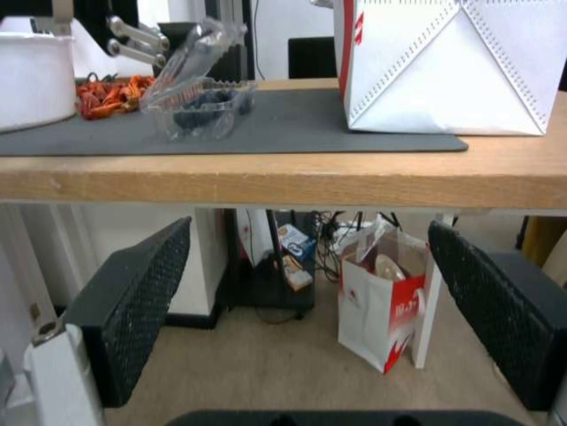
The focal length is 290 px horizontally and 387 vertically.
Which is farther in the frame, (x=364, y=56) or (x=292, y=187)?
(x=364, y=56)

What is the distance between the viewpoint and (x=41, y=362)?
0.193 feet

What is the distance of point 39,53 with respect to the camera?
0.394 metres

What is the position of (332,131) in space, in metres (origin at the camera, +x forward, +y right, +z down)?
(0.331, 0.055, -0.074)

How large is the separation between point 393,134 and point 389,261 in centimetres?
77.6

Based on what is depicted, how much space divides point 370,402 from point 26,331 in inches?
49.99

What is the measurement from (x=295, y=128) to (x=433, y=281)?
782 mm

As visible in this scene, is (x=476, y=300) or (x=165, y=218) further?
(x=165, y=218)

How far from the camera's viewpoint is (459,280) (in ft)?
0.332

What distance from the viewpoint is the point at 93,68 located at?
905mm

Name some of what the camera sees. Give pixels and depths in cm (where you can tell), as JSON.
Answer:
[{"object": "container", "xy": [204, 112]}, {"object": "bag", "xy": [449, 65], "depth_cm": 28.4}, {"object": "slanted lid", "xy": [189, 54], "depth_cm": 28.6}]

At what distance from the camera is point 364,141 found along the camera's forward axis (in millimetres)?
291

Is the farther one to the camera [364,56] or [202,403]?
[202,403]

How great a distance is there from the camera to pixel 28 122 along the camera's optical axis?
0.401 meters

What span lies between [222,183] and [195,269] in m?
0.953

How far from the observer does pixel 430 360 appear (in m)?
1.071

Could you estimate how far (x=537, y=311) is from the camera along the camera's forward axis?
7.1 cm

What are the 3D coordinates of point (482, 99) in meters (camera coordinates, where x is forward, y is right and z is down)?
(0.287, 0.201, -0.089)
